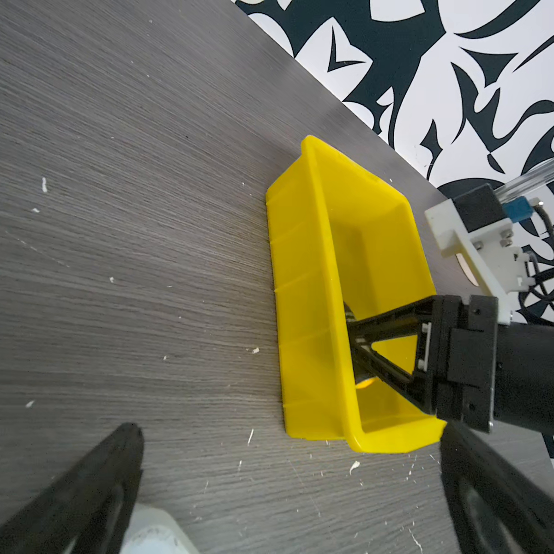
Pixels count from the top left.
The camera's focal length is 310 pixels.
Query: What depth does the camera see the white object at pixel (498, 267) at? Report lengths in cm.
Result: 20.2 centimetres.
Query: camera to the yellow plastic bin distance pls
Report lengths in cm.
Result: 37.3 centimetres.
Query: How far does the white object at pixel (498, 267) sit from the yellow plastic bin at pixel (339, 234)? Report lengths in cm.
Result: 18.9 centimetres.
